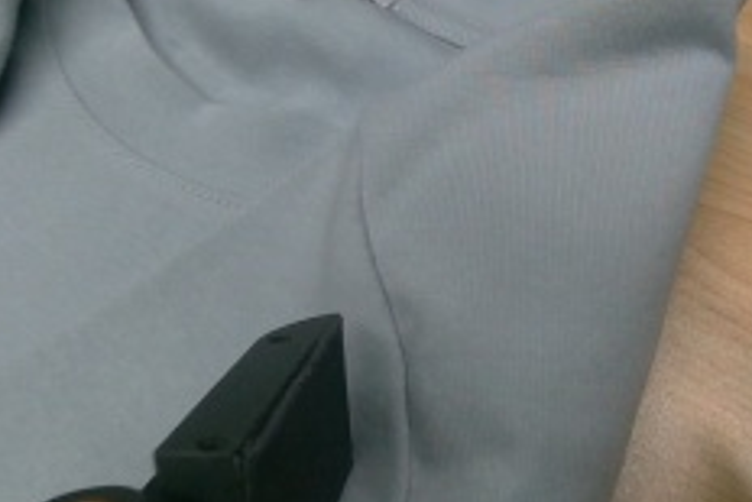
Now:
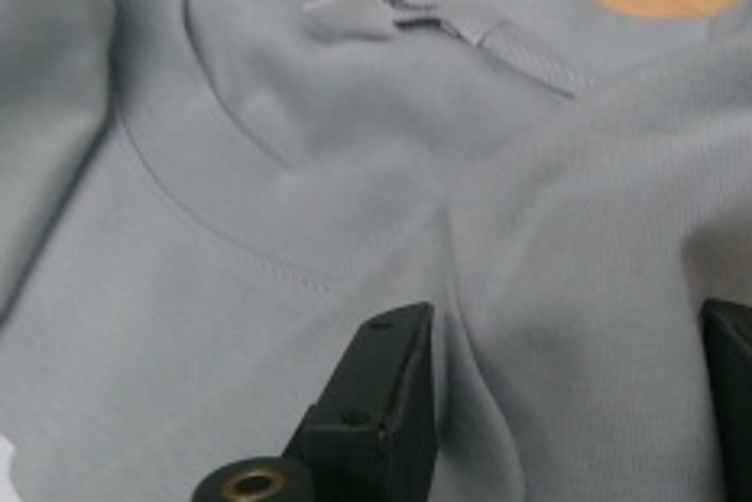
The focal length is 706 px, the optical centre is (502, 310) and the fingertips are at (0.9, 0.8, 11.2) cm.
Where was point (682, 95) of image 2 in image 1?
[568, 42]
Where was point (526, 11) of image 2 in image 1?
out of view
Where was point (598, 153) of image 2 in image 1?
[498, 93]
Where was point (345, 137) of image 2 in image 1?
[263, 76]
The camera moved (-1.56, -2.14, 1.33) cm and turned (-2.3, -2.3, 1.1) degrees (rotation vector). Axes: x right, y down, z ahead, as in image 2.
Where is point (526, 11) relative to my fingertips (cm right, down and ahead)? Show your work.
In image 1: out of view, so can't triangulate
Estimated depth ≈ 14.7 cm
Right of the camera = (x - centre x) · depth / focal length = (526 - 502) · 14.7 / 706 = 0.5 cm
Down from the camera = (y - centre y) · depth / focal length = (11 - 310) · 14.7 / 706 = -6.2 cm
From the fingertips = (right, down, depth) - fingertips = (0.5, -6.2, 14.7) - (0.9, 0.8, 11.2) = (-0.4, -7.0, 3.5) cm
If I closed now, would that point be between the fingertips? no
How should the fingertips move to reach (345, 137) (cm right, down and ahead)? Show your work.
In image 1: (263, 76)
Lens distortion: small
With the camera's turn undone = (263, 76) rotated by (2.3, 2.3, -1.1) degrees = (286, 52)
Disparity in y = 52 - 137 = -85 px
Pixels from centre = 52 - 310 = -258 px
Depth = (focal length · move down - pixels from centre · move ahead) / disparity = (706 · (-2.14) - (-258) · 1.33) / (-85) = (-1510.84 - (-343.14)) / (-85) = -1167.7 / (-85) = 13.7 cm
Right of the camera = (x - centre x) · depth / focal length = (345 - 502) · 13.7 / 706 = -3.0 cm
Down from the camera = (y - centre y) · depth / focal length = (137 - 310) · 13.7 / 706 = -3.4 cm
From the fingertips = (right, down, depth) - fingertips = (-3.0, -3.4, 13.7) - (0.9, 0.8, 11.2) = (-3.9, -4.2, 2.5) cm
If I closed now, would that point be between the fingertips? no
